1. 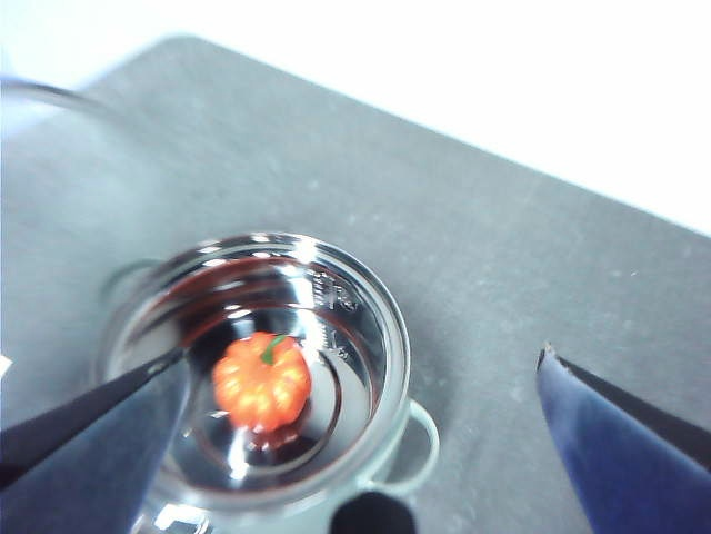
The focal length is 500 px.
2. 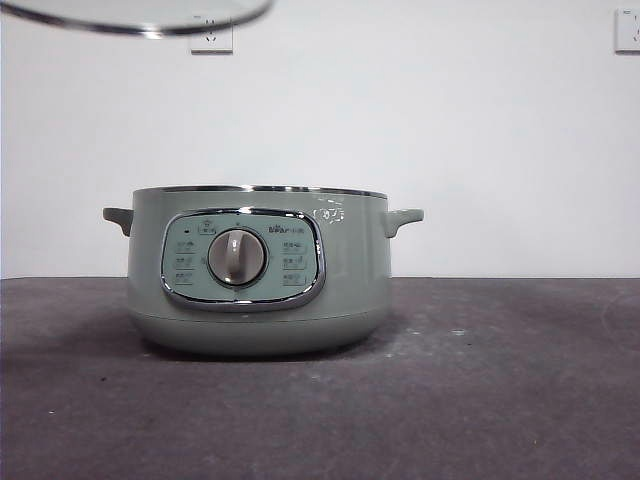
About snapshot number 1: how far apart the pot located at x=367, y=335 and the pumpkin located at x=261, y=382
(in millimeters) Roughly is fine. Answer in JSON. {"value_mm": 98}
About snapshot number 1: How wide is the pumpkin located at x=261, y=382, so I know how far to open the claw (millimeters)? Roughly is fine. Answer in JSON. {"value_mm": 77}
